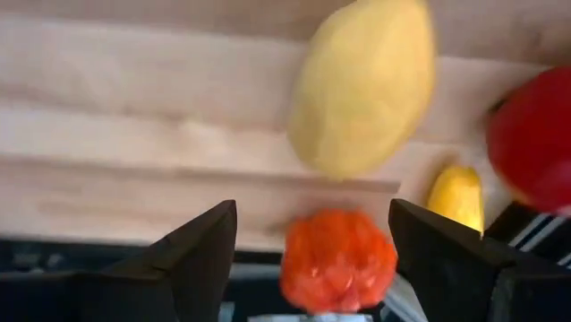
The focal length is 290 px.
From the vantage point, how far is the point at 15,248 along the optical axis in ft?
0.843

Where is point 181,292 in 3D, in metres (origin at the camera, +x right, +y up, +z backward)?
(-0.023, -0.029, -0.064)

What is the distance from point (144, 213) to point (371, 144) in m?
0.184

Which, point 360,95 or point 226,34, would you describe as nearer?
point 360,95

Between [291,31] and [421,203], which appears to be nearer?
[291,31]

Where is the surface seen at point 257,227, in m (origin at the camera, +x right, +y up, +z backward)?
(-0.023, -0.054, -0.237)

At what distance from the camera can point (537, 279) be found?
0.051 m

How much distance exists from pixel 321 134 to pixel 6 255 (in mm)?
302

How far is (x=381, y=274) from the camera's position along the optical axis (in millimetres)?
192

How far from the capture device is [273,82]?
0.500 ft

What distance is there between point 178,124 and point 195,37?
53 mm

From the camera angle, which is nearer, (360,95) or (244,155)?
(360,95)

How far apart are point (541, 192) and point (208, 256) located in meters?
0.150

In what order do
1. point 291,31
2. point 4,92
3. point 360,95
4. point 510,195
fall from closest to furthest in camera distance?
point 360,95 < point 291,31 < point 4,92 < point 510,195

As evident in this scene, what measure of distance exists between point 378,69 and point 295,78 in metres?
0.054

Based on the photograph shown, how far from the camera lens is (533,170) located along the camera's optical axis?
0.426 ft

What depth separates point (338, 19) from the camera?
0.353 ft

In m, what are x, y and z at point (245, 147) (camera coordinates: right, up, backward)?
(-0.025, 0.008, -0.182)

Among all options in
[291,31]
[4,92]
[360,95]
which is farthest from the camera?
[4,92]

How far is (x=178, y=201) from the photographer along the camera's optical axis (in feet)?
0.709

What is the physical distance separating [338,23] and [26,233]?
294mm

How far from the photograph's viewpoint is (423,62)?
11.5 centimetres

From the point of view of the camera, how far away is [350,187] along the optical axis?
206mm
